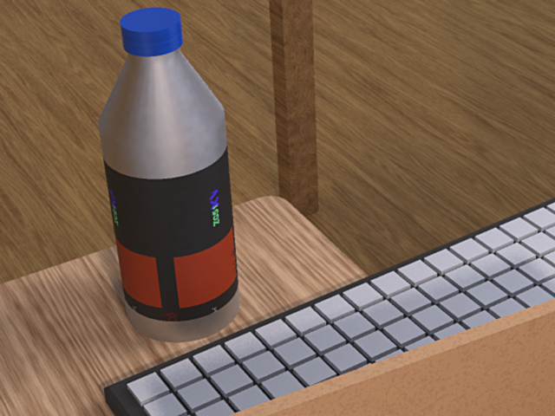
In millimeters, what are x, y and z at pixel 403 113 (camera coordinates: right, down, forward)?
(278, -208, 2478)

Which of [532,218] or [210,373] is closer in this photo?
[210,373]

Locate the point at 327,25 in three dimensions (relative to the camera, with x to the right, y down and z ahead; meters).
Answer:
(0.128, -0.470, 2.893)

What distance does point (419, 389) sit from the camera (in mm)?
430

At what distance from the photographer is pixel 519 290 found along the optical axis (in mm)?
622

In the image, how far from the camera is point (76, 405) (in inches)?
23.04

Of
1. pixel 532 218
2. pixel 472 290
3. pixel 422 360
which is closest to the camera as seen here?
pixel 422 360

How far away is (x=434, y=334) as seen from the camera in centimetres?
59.4

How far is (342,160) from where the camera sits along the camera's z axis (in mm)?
2321

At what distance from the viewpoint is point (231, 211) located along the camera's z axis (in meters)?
0.609

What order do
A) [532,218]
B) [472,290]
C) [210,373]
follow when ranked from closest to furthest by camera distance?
[210,373] < [472,290] < [532,218]

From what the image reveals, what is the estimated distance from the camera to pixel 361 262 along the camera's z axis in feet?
6.629

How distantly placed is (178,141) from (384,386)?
0.191m

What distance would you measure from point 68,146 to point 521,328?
6.777 feet

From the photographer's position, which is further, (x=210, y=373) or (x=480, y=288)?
(x=480, y=288)

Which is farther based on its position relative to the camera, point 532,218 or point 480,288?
point 532,218

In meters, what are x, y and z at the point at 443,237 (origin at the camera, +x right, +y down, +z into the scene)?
(0.306, 0.055, 2.072)

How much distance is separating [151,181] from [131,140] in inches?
0.93

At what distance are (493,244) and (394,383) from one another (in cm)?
25.5

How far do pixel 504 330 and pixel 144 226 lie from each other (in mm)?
219

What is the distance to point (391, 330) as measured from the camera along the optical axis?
598 mm

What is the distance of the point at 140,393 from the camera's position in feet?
1.854

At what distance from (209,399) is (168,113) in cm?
14.4
